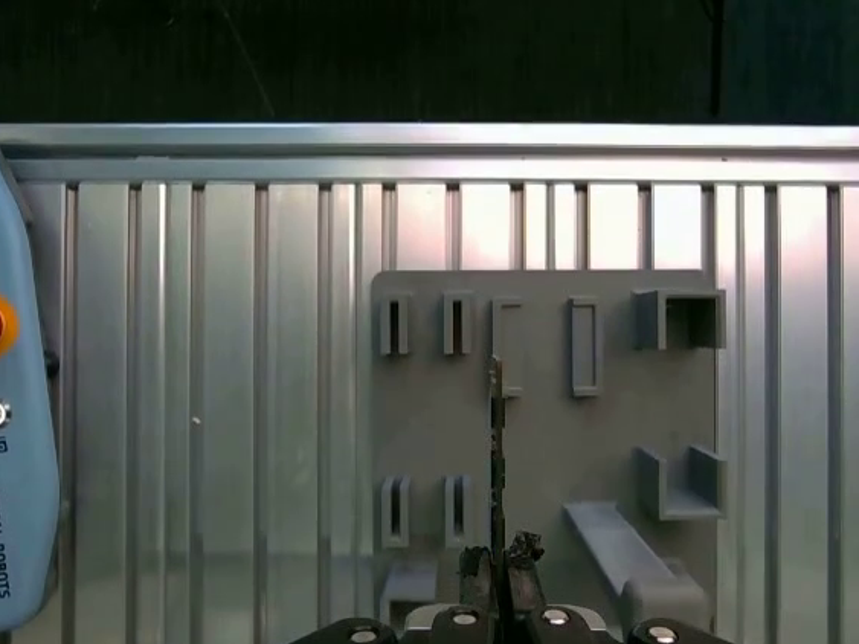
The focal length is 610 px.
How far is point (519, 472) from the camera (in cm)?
36.4
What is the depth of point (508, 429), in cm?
36.3
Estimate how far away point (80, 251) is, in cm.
36.7
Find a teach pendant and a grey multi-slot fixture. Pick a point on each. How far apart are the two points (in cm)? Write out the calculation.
Teach pendant: pixel (2, 434), depth: about 33.2 cm
Grey multi-slot fixture: pixel (543, 421), depth: about 36.3 cm
Gap across the image: about 30.5 cm
Depth gap = 36.3 - 33.2 = 3.1 cm
Distance = sqrt(gap across the image^2 + depth gap^2) = sqrt(30.5^2 + 3.1^2) = 30.7 cm
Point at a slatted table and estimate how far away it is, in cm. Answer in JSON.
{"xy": [826, 405], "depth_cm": 37.1}
